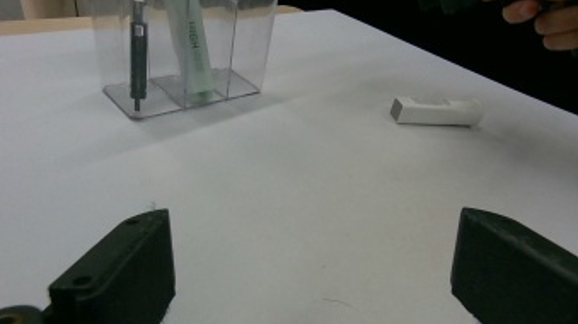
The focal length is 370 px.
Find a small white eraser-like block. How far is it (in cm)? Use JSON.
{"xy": [416, 111], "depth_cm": 34.4}
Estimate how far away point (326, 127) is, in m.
0.322
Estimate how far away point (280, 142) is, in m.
0.289
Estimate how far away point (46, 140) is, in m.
0.237
